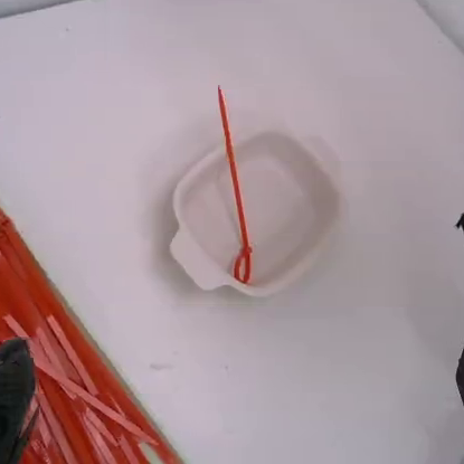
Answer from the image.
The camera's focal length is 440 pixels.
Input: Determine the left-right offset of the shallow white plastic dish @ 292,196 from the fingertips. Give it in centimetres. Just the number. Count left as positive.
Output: -5.4
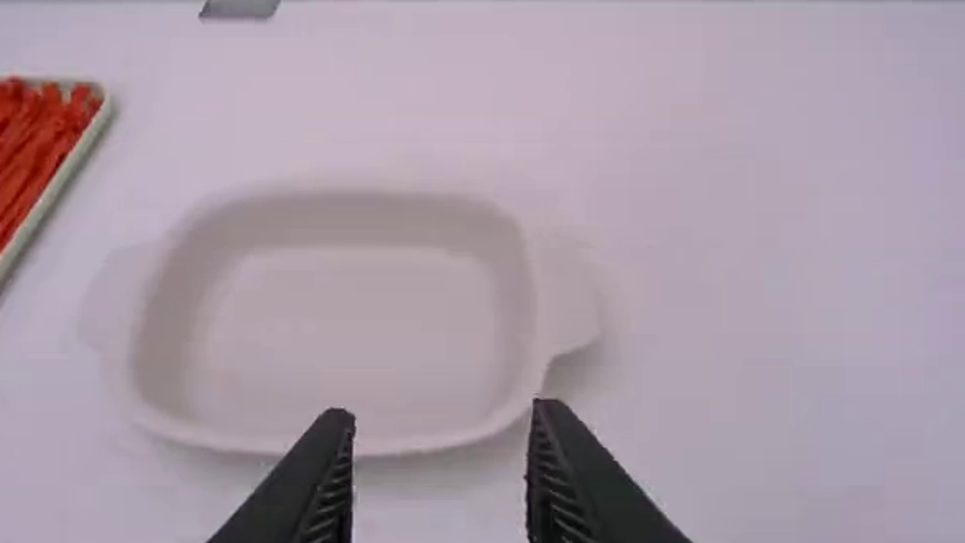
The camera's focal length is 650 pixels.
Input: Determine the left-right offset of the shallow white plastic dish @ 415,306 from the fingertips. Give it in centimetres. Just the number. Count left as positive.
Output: 1.5
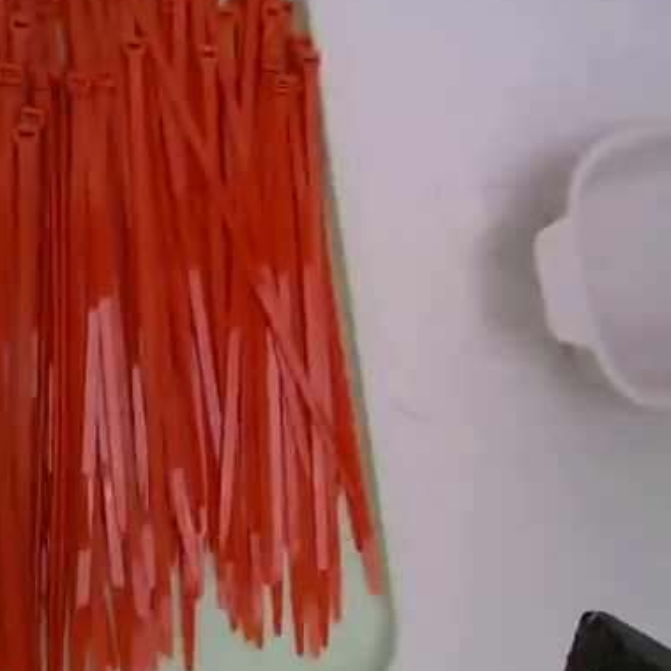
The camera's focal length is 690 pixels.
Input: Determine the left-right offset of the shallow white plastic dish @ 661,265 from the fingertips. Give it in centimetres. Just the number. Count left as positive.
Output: -24.8
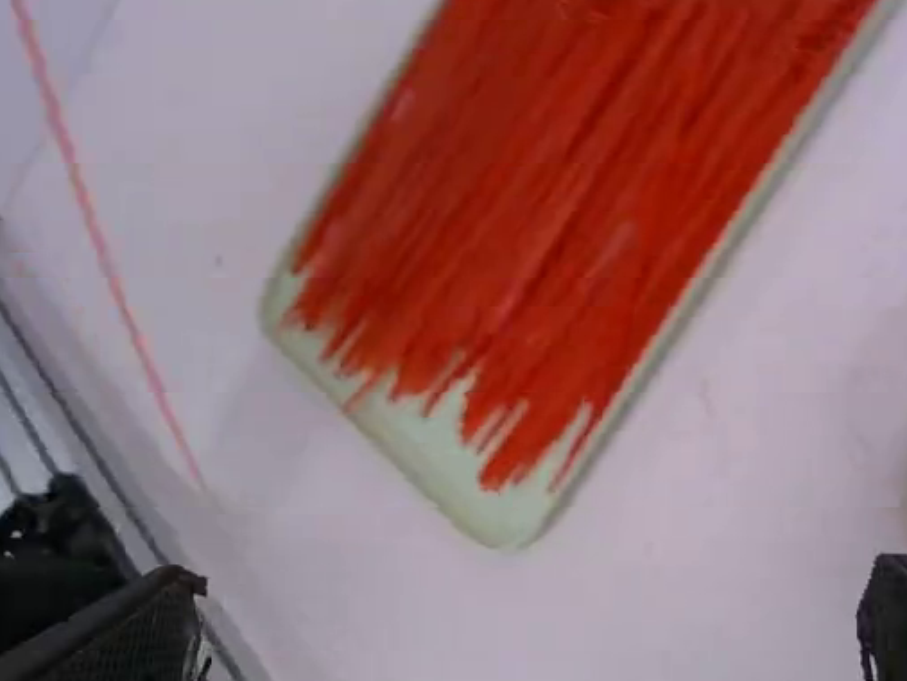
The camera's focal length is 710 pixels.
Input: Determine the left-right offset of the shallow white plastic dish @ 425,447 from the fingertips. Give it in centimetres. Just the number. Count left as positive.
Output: 6.1
